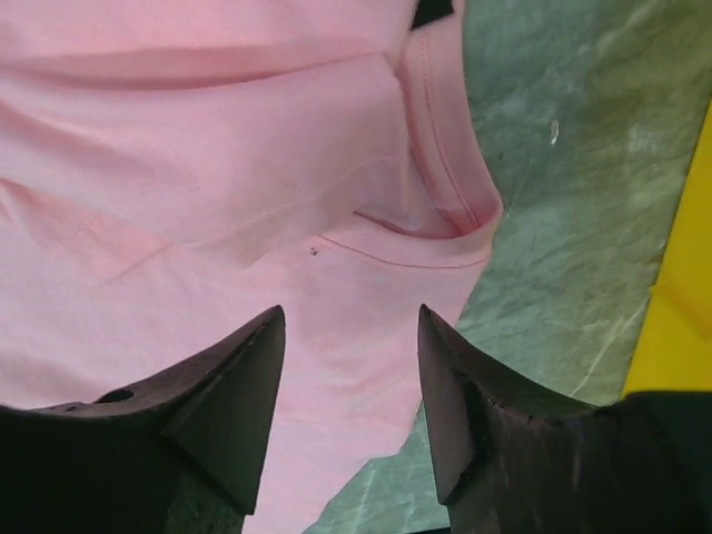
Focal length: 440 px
In the gripper's forward direction, the gap from the tips to the pink cloth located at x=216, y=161 measures 1.8 inches.
To reach the pink cloth, the hand has to go left.
